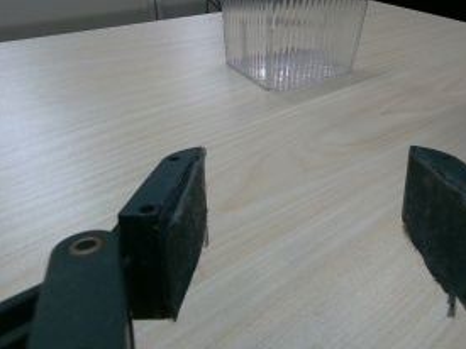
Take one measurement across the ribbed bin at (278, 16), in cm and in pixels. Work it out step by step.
Physical size: about 12.3 cm
Endpoints: (222, 16), (363, 16)
Size in the image = 363 - 222 = 141 px
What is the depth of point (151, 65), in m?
0.34
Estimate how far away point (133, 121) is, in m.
0.26
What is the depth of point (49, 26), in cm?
140.1
